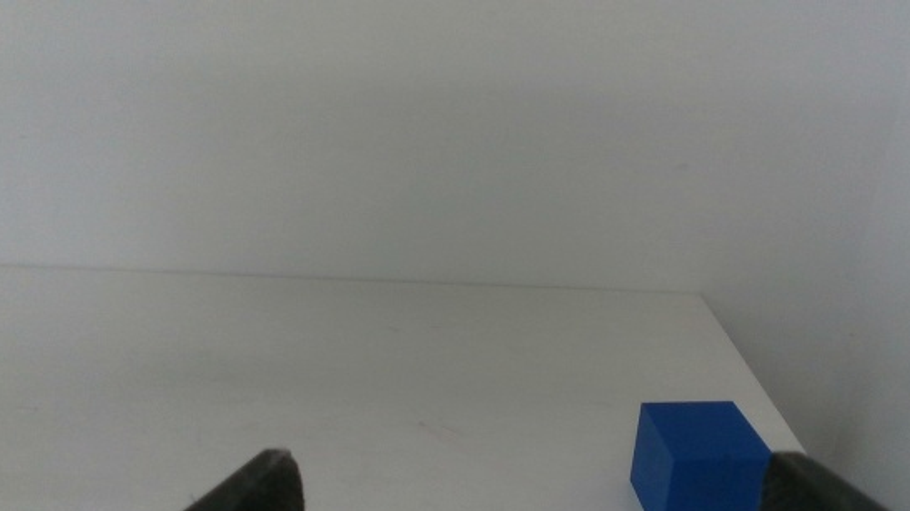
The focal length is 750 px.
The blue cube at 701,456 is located 25.7 centimeters from the end effector's fingertips.
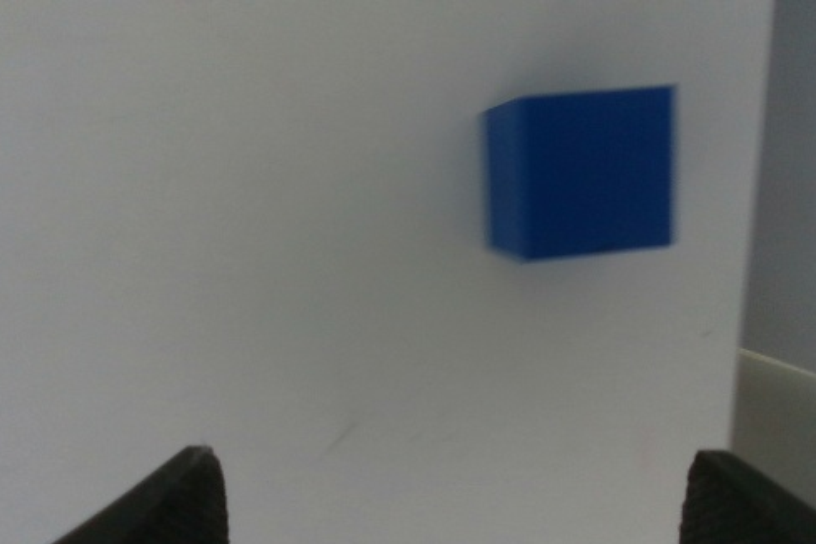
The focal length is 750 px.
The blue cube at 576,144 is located 14.3 centimeters from the end effector's fingertips.
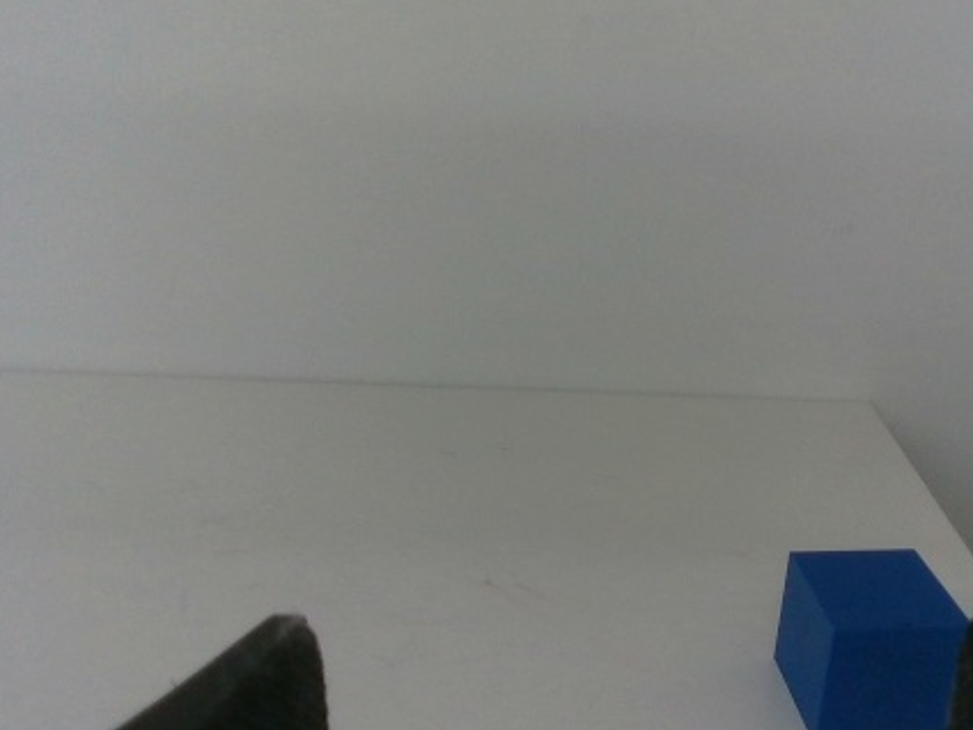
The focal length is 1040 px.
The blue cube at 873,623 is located 26.0 centimeters from the end effector's fingertips.
